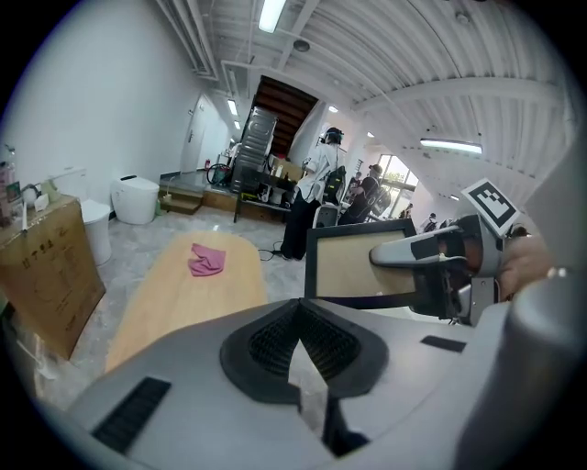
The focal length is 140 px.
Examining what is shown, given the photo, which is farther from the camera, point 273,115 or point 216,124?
point 216,124

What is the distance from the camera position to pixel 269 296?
3.449 feet

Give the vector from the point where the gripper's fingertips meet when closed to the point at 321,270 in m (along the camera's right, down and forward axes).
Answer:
(0.024, -0.004, 0.065)

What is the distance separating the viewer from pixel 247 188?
2.54 m

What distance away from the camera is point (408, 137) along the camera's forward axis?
230.6 centimetres

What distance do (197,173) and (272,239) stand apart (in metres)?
3.48

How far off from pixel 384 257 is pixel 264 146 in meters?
2.80

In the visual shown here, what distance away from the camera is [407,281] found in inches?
5.08

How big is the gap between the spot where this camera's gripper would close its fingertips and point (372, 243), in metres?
0.11

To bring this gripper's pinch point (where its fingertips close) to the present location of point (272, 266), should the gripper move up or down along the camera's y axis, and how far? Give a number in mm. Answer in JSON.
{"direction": "down", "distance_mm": 306}

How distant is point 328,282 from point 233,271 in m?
0.55

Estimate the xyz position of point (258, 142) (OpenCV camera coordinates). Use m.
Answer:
(-0.707, -1.646, 2.235)

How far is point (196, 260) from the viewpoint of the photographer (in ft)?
1.74

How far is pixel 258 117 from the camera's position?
2.03m

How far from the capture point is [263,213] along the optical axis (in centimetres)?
262.9

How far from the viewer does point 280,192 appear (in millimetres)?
2790

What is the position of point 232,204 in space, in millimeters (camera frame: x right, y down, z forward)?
(-1164, -514, 2357)

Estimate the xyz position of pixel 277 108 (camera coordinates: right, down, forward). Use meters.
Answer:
(-0.431, -2.755, 2.466)

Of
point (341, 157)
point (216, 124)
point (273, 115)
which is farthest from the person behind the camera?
point (216, 124)

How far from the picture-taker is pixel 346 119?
2.83 m

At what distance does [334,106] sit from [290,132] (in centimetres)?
148.0

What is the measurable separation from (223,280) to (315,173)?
1.23 m

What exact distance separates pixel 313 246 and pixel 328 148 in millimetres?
1399

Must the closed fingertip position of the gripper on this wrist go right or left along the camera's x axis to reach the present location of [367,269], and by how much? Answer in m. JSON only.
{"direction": "right", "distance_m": 0.077}

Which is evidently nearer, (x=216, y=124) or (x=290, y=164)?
(x=290, y=164)

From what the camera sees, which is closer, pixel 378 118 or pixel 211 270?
pixel 211 270

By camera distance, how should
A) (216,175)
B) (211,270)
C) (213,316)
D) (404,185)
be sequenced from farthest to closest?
(404,185) > (216,175) > (211,270) > (213,316)
